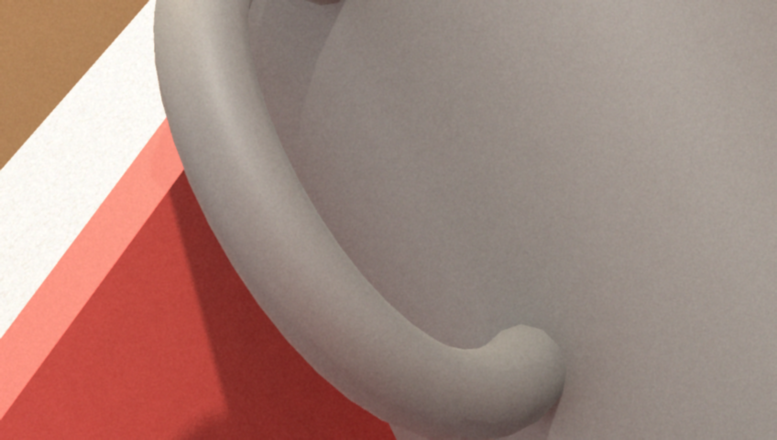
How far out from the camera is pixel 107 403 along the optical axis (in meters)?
0.289

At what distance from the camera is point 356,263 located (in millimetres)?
255

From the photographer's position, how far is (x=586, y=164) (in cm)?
23.6

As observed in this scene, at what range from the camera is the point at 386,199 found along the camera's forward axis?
0.247 meters

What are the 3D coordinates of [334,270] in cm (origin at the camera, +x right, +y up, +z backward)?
(-0.5, -0.5, -21.3)

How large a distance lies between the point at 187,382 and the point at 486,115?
79 millimetres

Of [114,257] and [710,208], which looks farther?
[114,257]

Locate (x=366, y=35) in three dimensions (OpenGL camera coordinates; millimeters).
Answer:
(-2, 21, -245)

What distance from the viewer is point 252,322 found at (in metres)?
0.307

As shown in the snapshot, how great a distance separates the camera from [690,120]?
236mm

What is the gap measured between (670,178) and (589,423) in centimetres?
2.8

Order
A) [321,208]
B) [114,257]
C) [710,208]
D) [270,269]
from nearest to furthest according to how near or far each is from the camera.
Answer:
1. [270,269]
2. [710,208]
3. [321,208]
4. [114,257]

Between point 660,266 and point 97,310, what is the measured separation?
0.087m

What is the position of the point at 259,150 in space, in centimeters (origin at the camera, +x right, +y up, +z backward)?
(-1.3, 0.7, -21.3)

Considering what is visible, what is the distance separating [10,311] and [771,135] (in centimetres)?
33.5

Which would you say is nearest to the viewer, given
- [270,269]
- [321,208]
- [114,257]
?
[270,269]

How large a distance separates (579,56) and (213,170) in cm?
4.7

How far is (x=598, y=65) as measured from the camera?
23.6cm

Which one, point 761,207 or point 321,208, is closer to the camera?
point 761,207

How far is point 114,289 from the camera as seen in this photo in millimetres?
289

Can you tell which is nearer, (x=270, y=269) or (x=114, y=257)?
(x=270, y=269)

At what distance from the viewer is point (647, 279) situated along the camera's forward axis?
23.4cm
